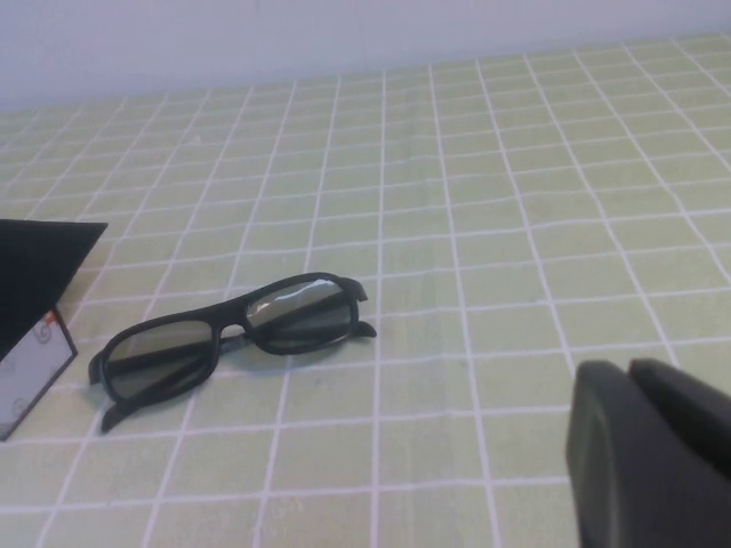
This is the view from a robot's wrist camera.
Distance of pixel (x=25, y=259) from the lens?
=> 40 cm
I need to know which of pixel (x=347, y=508) and pixel (x=173, y=71) is farther from the camera.
=> pixel (x=173, y=71)
What's the camera depth reading for pixel (x=495, y=459)?
=> 30 cm
How much deeper does pixel (x=22, y=150) sit in the image than pixel (x=563, y=469)?
=> 38 cm
Report the depth value at pixel (x=195, y=203).
=> 54 cm
What distance is there between pixel (x=195, y=203) and pixel (x=173, y=71)?
=> 28 cm
